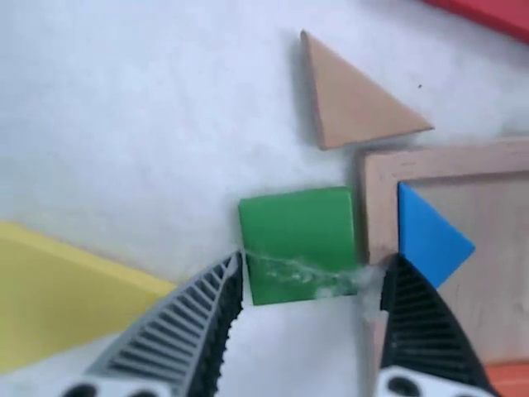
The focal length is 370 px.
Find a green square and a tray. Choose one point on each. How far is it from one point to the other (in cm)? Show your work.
Green square: pixel (297, 231), depth ≈ 11.6 cm
Tray: pixel (377, 177), depth ≈ 11.7 cm
Difference in the image plane ≈ 3.0 cm
Depth difference = 11.7 − 11.6 = 0.1 cm
Distance = √(difference in the image plane² + depth difference²) = √(3.0² + 0.1²) = 3.0 cm
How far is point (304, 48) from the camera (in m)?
0.107
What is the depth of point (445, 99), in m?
0.114
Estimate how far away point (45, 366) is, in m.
0.140
